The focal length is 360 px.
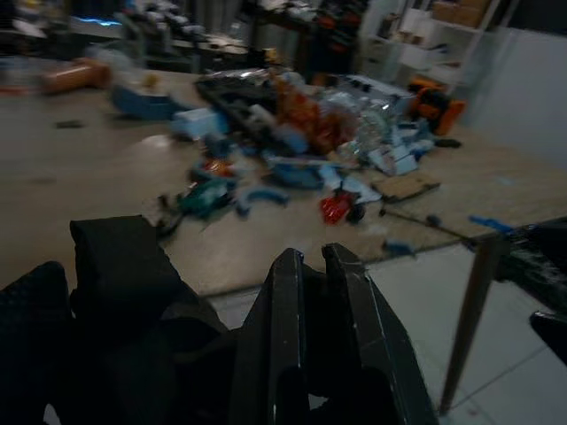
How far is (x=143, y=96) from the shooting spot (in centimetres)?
52.7

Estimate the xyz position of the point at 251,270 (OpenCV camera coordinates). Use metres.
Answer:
(-0.032, 0.053, 0.315)

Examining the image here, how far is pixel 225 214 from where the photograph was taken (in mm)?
381

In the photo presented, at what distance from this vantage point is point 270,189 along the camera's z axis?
1.475 ft

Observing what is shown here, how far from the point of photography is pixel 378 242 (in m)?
0.403

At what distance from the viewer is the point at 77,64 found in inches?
24.03

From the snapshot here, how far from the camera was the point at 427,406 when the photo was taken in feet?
0.203

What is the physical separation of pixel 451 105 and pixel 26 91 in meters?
0.807

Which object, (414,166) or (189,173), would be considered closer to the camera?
(189,173)

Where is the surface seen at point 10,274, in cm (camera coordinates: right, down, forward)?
(-19.0, 4.4, 24.7)

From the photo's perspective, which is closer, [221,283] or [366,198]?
[221,283]

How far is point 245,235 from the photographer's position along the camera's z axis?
35.8 cm

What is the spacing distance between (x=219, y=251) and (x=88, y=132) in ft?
0.988

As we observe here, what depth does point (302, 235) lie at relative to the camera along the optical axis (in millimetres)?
381

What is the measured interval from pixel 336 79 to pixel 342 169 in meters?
0.458

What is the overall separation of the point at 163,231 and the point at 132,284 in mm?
219

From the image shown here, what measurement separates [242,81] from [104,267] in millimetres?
672

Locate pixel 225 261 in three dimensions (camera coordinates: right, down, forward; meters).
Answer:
(-0.054, 0.045, 0.316)

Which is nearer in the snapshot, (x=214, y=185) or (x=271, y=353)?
(x=271, y=353)

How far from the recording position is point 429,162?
0.708 metres

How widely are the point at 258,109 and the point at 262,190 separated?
17.9 centimetres

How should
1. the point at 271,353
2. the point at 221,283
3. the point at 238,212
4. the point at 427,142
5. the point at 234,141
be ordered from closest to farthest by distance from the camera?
1. the point at 271,353
2. the point at 221,283
3. the point at 238,212
4. the point at 234,141
5. the point at 427,142

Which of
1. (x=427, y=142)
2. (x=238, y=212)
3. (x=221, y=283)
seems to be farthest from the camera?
(x=427, y=142)
